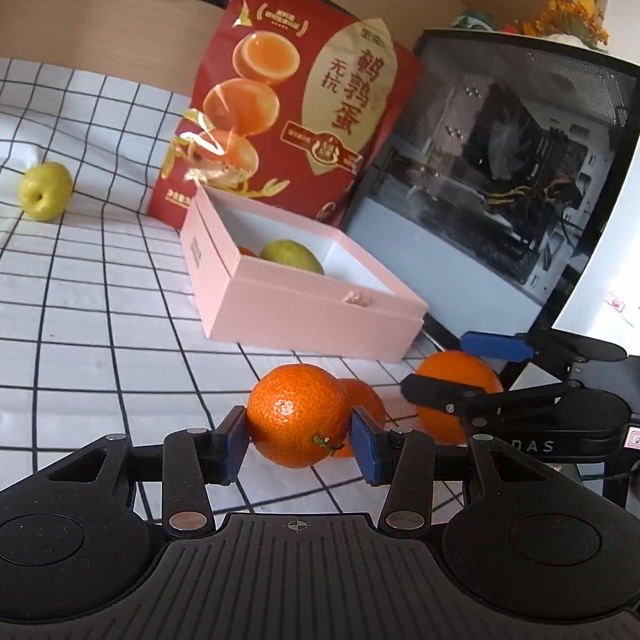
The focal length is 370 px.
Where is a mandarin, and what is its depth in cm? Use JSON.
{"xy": [295, 416], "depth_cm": 12.4}
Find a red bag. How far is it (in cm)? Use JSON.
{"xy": [295, 113], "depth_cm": 38.2}
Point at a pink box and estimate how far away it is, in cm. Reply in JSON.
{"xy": [300, 305], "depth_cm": 27.1}
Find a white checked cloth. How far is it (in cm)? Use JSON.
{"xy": [24, 315], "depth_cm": 18.8}
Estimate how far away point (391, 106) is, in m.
0.429
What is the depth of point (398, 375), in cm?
33.7
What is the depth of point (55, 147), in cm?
31.7
